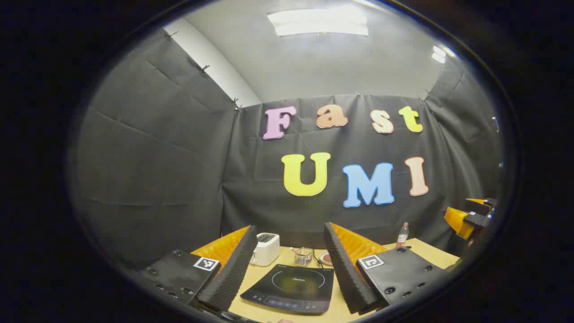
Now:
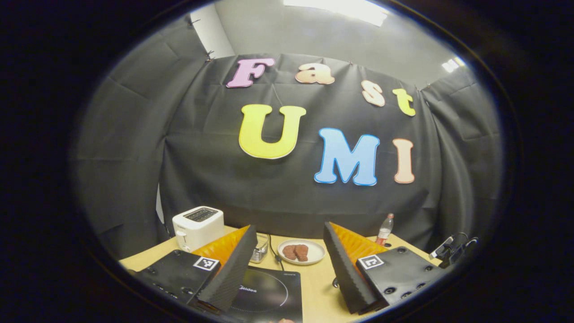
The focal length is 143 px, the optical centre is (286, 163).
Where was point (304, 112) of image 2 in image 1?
[329, 156]
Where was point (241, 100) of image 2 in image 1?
[278, 149]
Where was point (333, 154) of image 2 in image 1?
[356, 185]
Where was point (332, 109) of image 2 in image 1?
[350, 146]
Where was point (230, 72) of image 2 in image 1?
[261, 123]
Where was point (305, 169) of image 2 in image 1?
[336, 199]
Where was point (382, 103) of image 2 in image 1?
[391, 129]
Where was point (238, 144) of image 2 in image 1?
[284, 187]
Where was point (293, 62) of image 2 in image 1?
[311, 106]
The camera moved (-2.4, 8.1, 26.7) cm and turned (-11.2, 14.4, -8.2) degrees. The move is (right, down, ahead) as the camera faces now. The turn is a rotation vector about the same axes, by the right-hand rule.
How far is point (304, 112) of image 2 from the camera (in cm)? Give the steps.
In image 1: (329, 156)
Lens distortion: too large to triangulate
Depth by eye ≈ 73.2 cm
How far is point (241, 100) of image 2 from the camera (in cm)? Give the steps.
In image 1: (278, 149)
Lens distortion: too large to triangulate
Depth by eye ≈ 75.4 cm
